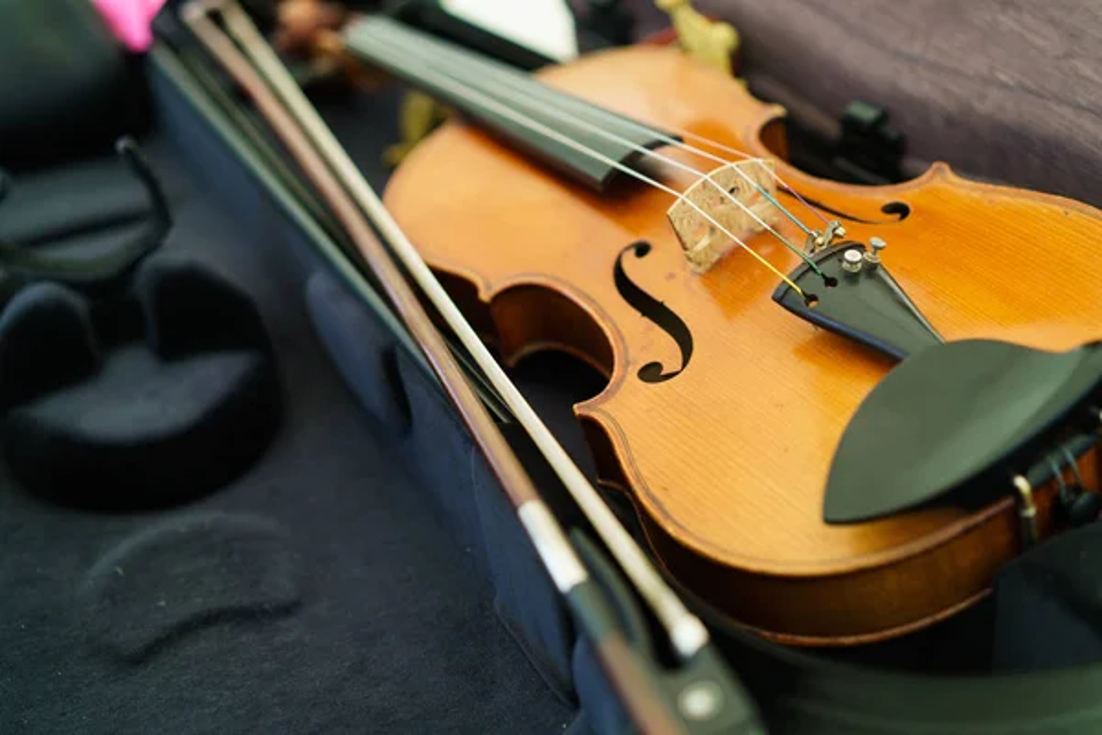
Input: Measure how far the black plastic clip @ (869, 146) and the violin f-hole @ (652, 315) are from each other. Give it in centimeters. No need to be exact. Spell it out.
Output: fifteen centimetres
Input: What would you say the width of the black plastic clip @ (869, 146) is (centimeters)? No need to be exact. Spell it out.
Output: three centimetres
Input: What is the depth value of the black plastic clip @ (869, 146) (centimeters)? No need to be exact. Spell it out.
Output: fifty-eight centimetres
